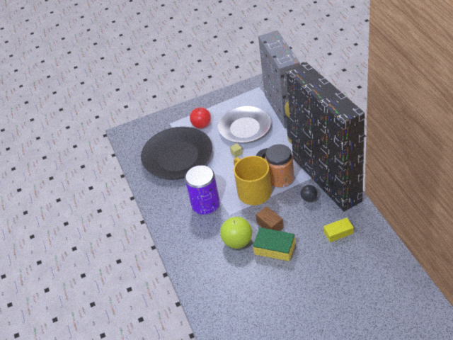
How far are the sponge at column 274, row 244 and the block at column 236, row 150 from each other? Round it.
Approximately 1 foot.
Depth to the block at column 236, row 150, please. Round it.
6 feet.
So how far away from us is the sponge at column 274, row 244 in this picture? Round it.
It's about 5 feet away.
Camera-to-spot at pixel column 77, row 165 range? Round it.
11 feet, roughly.
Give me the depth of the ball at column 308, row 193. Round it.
Depth: 6 feet.
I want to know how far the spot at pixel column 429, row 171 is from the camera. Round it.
I'd say 7 feet.
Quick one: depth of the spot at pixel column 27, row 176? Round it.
Roughly 11 feet from the viewpoint.
